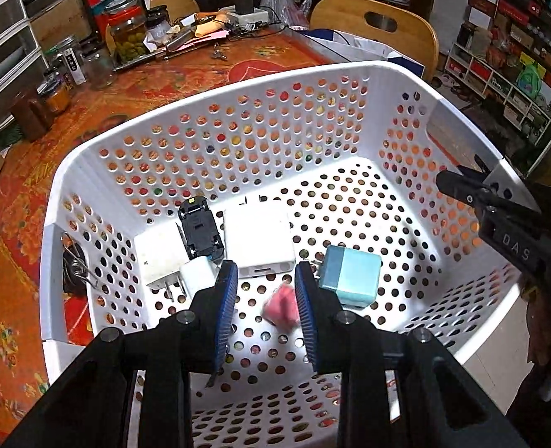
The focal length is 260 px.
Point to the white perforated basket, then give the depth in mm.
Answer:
(405, 81), 183 mm

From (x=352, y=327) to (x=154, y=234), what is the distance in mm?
194

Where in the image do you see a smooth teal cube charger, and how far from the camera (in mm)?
[351, 275], 188 mm

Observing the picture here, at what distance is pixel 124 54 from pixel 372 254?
26.20 inches

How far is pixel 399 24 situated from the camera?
0.46m

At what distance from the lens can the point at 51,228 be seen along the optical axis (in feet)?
0.36

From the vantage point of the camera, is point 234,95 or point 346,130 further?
point 346,130

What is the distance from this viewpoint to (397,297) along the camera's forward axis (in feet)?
0.67

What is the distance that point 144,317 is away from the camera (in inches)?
7.53

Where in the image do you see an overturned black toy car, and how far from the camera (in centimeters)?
[201,233], 21.6 centimeters

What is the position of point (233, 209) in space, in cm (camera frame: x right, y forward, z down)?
(-3.6, 21.6, -1.2)

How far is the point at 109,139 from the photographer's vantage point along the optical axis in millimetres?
153

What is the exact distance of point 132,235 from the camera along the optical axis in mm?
220

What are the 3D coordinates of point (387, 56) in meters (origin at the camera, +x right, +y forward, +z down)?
(0.317, 0.546, -0.452)

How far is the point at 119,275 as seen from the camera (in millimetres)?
182

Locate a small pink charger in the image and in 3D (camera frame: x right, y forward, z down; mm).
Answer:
(282, 306), at (5, 172, 57)

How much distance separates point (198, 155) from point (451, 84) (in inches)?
109.16

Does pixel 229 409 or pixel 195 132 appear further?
pixel 195 132

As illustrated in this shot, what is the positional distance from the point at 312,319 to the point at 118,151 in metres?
0.18

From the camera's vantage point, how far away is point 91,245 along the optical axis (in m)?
0.15

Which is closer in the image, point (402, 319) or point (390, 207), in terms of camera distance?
point (402, 319)
